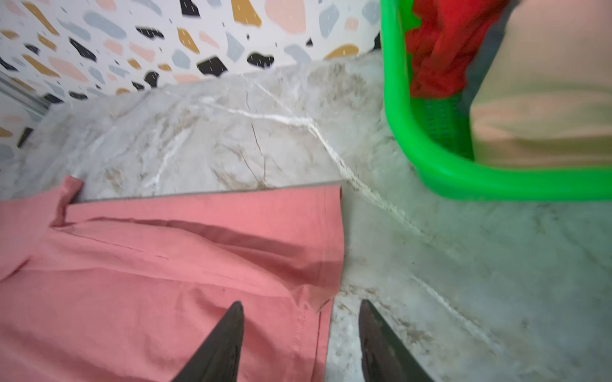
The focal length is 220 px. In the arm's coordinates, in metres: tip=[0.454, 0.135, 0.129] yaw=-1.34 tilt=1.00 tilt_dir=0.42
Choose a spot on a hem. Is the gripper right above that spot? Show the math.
Hem: at (318, 317)
Spot straight below the gripper: (335, 312)
Error right in the image ≈ -0.016 m
Error up in the image ≈ -0.003 m
Image right, in the arm's axes = (cos(yaw), sin(yaw)) = (cos(-1.34), sin(-1.34)) = (0.229, -0.973)
Image up, in the arm's axes = (-sin(yaw), cos(yaw)) = (0.973, 0.229)
Move = error right × image right + error up × image up = -0.016 × (0.229, -0.973) + (-0.003) × (0.973, 0.229) = (-0.007, 0.015) m
New position = tip + move = (0.454, 0.135) + (-0.007, 0.015) = (0.447, 0.150) m
Length of the move = √((-0.007)² + 0.015²) = 0.017 m
Lined up (within 0.02 m)? 0.017 < 0.02, so yes
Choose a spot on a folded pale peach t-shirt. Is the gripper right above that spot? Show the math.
Folded pale peach t-shirt: at (546, 99)
Spot straight below the gripper: (335, 312)
Error right in the image ≈ 0.157 m
Error up in the image ≈ 0.111 m
Image right, in the arm's axes = (cos(yaw), sin(yaw)) = (cos(-1.34), sin(-1.34)) = (0.229, -0.973)
Image up, in the arm's axes = (-sin(yaw), cos(yaw)) = (0.973, 0.229)
Move = error right × image right + error up × image up = 0.157 × (0.229, -0.973) + 0.111 × (0.973, 0.229) = (0.144, -0.127) m
New position = tip + move = (0.454, 0.135) + (0.144, -0.127) = (0.598, 0.008) m
Length of the move = √(0.144² + (-0.127)²) = 0.192 m
Lined up (within 0.02 m)? 0.192 ≥ 0.02, so no
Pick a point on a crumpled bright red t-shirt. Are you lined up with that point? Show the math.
Crumpled bright red t-shirt: at (440, 49)
Spot straight below the gripper: (335, 312)
Error right in the image ≈ 0.115 m
Error up in the image ≈ 0.180 m
Image right, in the arm's axes = (cos(yaw), sin(yaw)) = (cos(-1.34), sin(-1.34)) = (0.229, -0.973)
Image up, in the arm's axes = (-sin(yaw), cos(yaw)) = (0.973, 0.229)
Move = error right × image right + error up × image up = 0.115 × (0.229, -0.973) + 0.180 × (0.973, 0.229) = (0.201, -0.071) m
New position = tip + move = (0.454, 0.135) + (0.201, -0.071) = (0.655, 0.064) m
Length of the move = √(0.201² + (-0.071)²) = 0.213 m
Lined up (within 0.02 m)? 0.213 ≥ 0.02, so no
